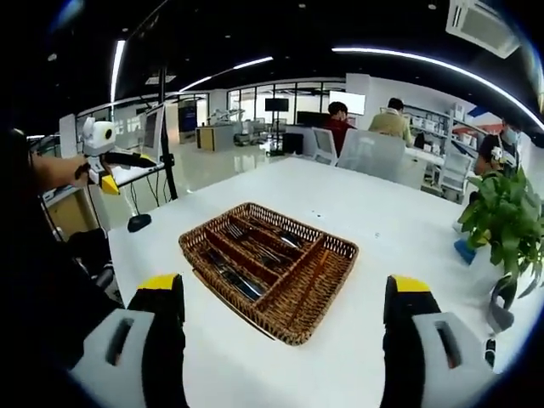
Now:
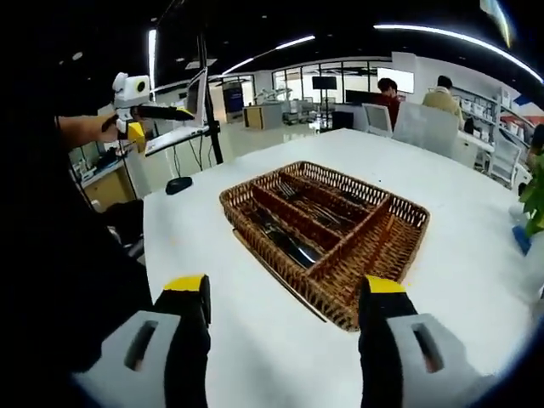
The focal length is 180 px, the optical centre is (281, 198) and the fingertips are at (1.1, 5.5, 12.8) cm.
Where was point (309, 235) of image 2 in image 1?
[255, 273]
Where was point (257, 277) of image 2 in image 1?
[216, 308]
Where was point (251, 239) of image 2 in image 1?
[208, 278]
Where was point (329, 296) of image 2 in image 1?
[272, 321]
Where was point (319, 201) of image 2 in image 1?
[262, 241]
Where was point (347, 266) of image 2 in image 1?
[286, 297]
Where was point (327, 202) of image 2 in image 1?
[269, 242]
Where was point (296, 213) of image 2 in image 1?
[242, 256]
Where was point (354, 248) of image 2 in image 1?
[291, 282]
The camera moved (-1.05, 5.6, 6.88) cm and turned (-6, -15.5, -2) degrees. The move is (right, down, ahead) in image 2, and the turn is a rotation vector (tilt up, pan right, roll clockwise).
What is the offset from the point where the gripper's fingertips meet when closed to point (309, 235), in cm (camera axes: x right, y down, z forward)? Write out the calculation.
Match in image 1: (255, 273)
Lens distortion: too large to triangulate
Estimated depth ≈ 29.5 cm
Right of the camera ≈ 4.8 cm
Down from the camera ≈ 6.2 cm
From the fingertips = (right, down, depth) − fingertips = (4.8, 6.2, 29.5) − (1.1, 5.5, 12.8) = (3.7, 0.7, 16.7) cm
If I closed now, would that point be between the fingertips? no
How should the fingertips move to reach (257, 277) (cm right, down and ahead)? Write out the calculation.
Match in image 1: (216, 308)
Lens distortion: too large to triangulate
Estimated depth ≈ 24.8 cm
Right of the camera ≈ -3.5 cm
Down from the camera ≈ 11.8 cm
From the fingertips = (right, down, depth) − fingertips = (-3.5, 11.8, 24.8) − (1.1, 5.5, 12.8) = (-4.6, 6.3, 12.0) cm
If I closed now, would that point be between the fingertips? no
